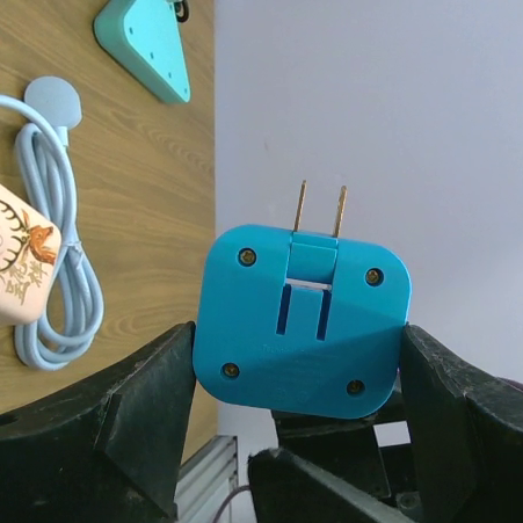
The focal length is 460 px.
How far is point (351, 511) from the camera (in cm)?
13.5
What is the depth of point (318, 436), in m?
0.23
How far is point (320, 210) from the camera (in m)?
0.74
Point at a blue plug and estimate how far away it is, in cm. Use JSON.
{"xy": [304, 312], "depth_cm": 13.8}
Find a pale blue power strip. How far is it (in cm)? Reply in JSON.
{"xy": [136, 29], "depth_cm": 43.0}
